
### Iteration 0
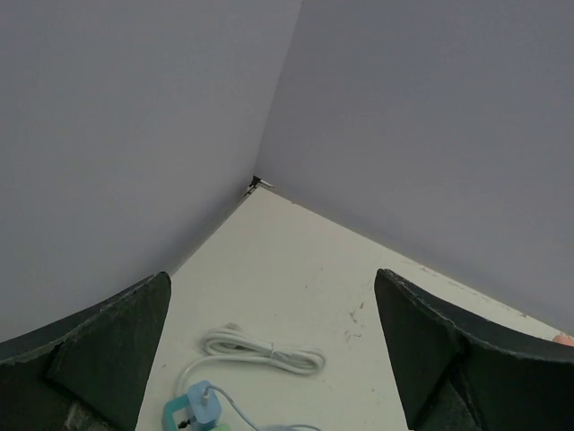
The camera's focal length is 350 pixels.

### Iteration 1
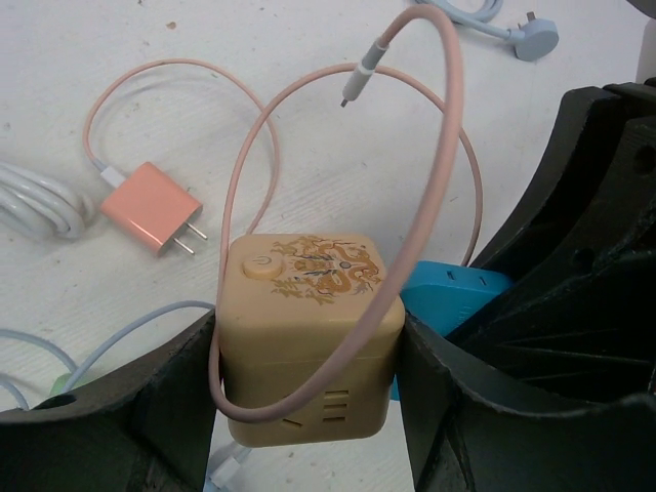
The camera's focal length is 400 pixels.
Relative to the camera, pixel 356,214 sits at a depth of 304 millimeters.
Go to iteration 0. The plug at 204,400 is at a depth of 368 millimeters.
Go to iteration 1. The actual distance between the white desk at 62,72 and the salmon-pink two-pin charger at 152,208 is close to 120 millimeters.
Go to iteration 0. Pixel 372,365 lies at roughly 546 millimeters from the camera.
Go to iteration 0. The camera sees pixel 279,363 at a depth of 503 millimeters.
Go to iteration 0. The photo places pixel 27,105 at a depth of 255 millimeters.
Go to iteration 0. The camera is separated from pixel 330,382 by 505 millimeters.
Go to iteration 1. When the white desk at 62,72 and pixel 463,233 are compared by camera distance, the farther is pixel 463,233.
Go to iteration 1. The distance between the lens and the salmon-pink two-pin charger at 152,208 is 236 millimeters.
